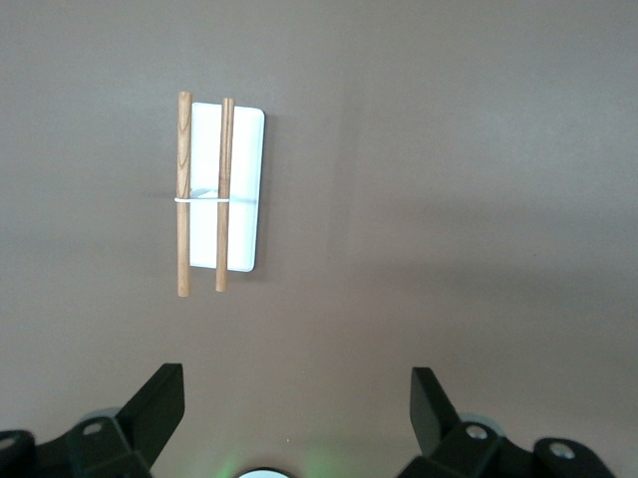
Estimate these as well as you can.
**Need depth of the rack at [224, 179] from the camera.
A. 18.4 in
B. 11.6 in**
A

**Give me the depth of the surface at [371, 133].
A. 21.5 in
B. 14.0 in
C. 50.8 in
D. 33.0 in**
A

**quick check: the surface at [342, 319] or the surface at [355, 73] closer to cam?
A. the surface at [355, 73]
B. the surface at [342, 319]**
A

